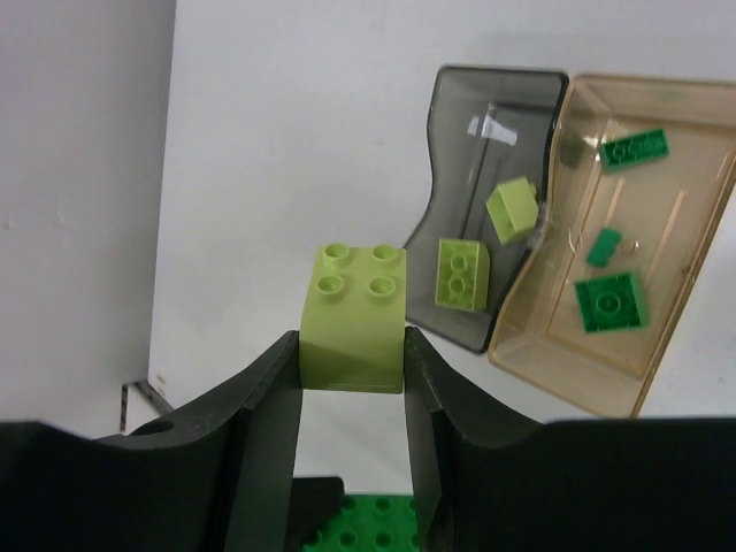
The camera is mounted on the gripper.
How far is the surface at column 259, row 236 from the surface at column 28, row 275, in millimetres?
392mm
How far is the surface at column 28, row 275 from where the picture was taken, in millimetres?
641mm
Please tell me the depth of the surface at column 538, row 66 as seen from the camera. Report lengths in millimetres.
295mm
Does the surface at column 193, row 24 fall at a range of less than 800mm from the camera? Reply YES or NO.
YES
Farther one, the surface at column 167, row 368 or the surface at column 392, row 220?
The surface at column 167, row 368
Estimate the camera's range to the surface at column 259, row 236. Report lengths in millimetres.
505mm
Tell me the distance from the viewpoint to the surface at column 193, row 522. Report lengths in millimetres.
60mm
